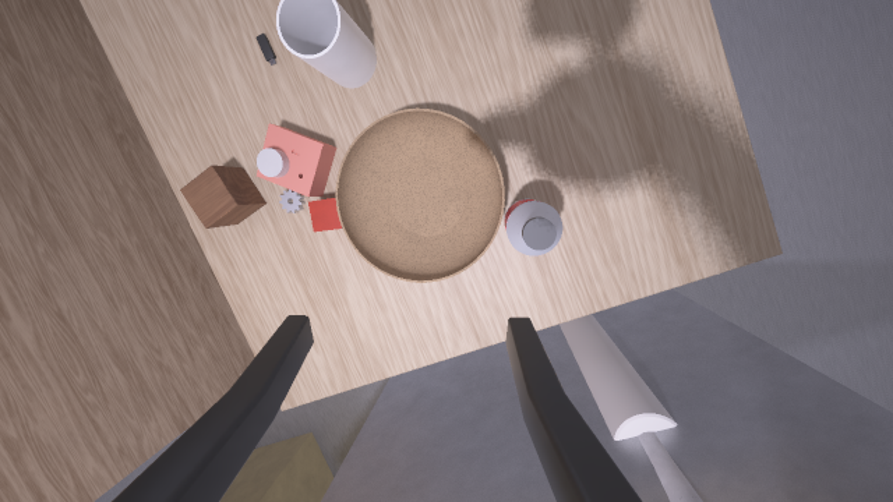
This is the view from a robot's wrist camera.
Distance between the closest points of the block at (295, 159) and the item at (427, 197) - 4 cm
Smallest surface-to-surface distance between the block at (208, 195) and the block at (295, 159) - 3 cm
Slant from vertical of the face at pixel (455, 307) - 90°
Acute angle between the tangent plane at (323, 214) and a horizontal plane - 0°
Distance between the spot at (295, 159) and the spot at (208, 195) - 12 cm
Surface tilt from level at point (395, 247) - 35°
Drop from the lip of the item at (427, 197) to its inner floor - 6 cm
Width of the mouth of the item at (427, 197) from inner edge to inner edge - 20 cm
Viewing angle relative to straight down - 13°
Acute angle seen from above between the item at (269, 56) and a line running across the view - 67°
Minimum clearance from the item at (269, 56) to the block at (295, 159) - 8 cm
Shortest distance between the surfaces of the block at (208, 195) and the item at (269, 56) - 14 cm
